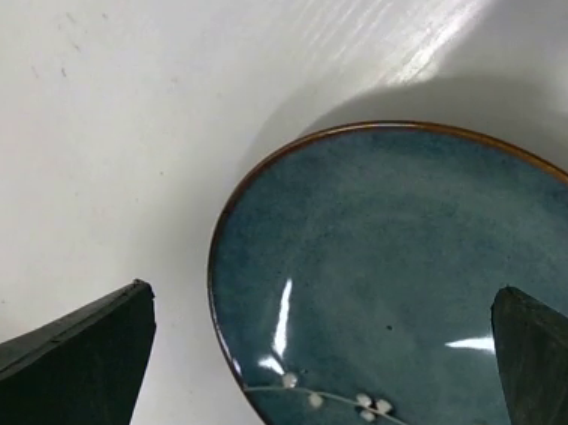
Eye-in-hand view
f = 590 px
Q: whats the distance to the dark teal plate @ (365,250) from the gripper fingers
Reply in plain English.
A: Measured from the fingertips, the dark teal plate is 10.1 centimetres away.
